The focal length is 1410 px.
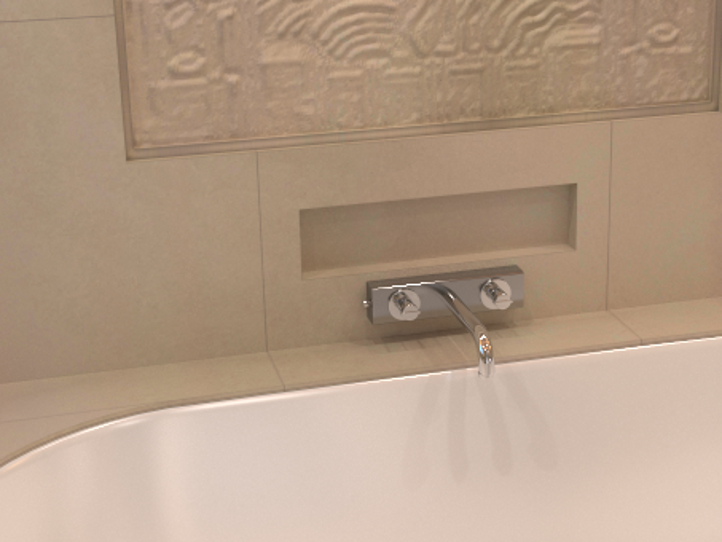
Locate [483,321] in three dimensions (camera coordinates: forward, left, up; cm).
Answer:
(256, -22, -9)

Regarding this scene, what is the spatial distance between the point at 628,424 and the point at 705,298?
342 mm

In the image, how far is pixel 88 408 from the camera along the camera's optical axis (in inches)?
89.8

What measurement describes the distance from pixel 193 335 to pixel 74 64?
506mm

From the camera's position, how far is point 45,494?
2183 mm

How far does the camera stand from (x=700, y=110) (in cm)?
255

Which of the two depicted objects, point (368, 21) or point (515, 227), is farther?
point (515, 227)

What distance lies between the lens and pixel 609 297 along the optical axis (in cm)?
261

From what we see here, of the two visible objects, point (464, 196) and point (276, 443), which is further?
point (464, 196)

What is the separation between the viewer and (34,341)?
238 centimetres

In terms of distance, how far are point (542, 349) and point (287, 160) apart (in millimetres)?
550

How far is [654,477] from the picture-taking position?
2474 mm

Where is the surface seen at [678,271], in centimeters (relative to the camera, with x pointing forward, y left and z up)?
(263, -60, 0)

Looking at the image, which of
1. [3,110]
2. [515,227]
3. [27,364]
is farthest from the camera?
[515,227]

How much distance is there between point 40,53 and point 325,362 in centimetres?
69

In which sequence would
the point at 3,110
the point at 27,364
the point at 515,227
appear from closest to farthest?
the point at 3,110 → the point at 27,364 → the point at 515,227

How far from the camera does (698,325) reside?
8.30 feet

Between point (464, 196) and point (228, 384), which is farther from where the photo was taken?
point (464, 196)

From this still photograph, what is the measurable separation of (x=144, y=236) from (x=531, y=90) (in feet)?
2.35

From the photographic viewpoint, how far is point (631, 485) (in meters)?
2.46

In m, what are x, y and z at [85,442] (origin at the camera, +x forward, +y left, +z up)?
(2.23, 0.43, -0.27)

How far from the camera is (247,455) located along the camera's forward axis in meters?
2.33

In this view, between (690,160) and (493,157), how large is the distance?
384 mm
